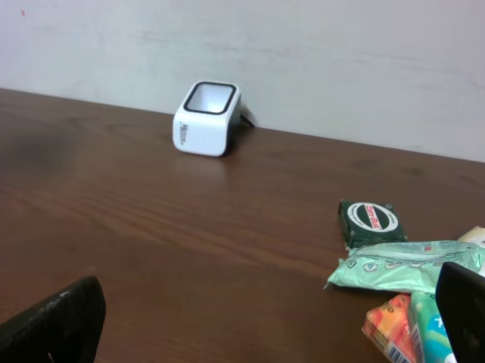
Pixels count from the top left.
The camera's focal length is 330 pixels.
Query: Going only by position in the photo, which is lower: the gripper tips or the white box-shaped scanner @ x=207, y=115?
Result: the gripper tips
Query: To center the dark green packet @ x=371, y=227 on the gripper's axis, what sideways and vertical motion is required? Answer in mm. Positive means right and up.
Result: 116, -121
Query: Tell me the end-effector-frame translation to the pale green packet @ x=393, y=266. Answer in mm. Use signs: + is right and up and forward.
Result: 110, -110, 150
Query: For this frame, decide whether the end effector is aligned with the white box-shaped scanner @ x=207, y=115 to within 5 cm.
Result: no
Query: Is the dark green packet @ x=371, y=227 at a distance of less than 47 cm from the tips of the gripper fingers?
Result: yes
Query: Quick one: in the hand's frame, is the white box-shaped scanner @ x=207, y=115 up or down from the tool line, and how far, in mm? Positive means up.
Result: -45
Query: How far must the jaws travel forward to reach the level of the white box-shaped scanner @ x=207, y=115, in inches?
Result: 16
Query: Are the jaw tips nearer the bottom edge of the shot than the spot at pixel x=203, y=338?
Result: no
